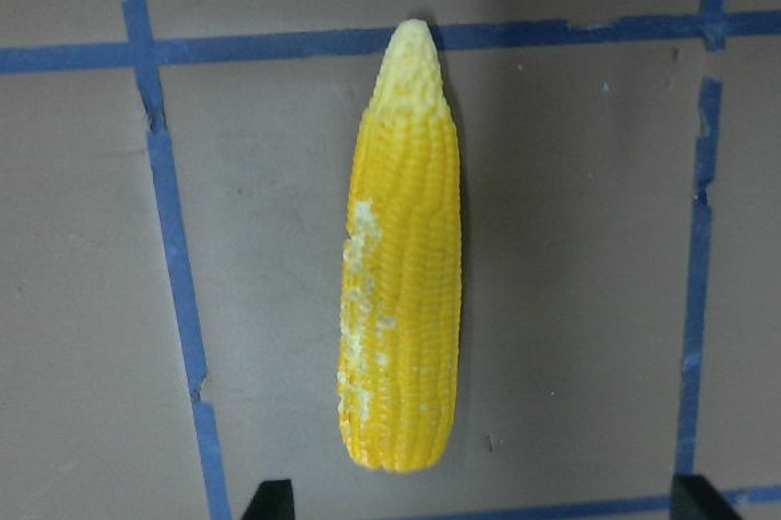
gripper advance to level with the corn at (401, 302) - 8.7 cm
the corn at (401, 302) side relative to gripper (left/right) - Left
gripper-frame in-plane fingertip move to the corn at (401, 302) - 2.4 cm to the left; 3.6 cm up
